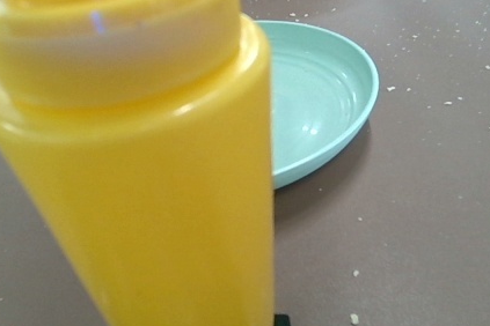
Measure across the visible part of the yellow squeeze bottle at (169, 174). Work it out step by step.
Actual size ~ 3.7 cm
Endpoints: (18, 177), (270, 173)
Size in pixels = sqrt((270 - 18)**2 + (177 - 173)**2) = 252 px
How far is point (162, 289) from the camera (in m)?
0.074
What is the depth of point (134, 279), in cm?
7.2
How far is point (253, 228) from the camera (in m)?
0.076
